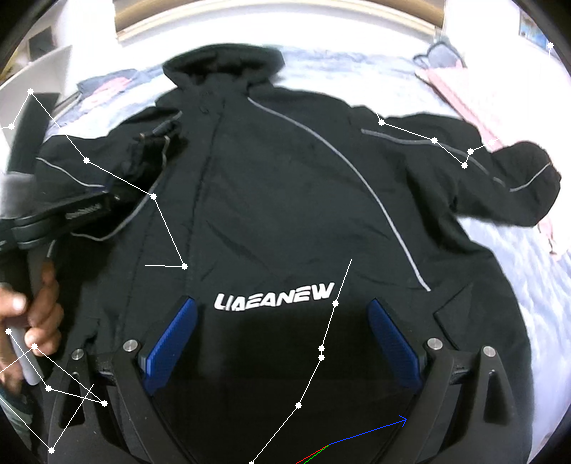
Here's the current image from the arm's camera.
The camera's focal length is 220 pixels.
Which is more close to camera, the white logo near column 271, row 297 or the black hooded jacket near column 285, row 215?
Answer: the white logo
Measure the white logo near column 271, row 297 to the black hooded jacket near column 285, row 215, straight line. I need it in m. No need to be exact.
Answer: 0.07m
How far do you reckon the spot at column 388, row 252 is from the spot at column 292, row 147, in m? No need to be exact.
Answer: 0.15m
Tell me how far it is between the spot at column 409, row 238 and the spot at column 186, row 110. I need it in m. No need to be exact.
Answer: 0.37m
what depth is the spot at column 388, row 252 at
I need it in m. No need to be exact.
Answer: 0.15m
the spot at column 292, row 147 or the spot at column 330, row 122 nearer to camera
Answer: the spot at column 292, row 147
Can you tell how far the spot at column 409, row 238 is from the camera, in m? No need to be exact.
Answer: 0.16m
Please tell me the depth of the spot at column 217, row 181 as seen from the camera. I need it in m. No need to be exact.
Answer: 0.20m
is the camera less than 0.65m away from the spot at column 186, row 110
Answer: yes
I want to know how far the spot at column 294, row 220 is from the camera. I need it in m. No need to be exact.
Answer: 0.17m
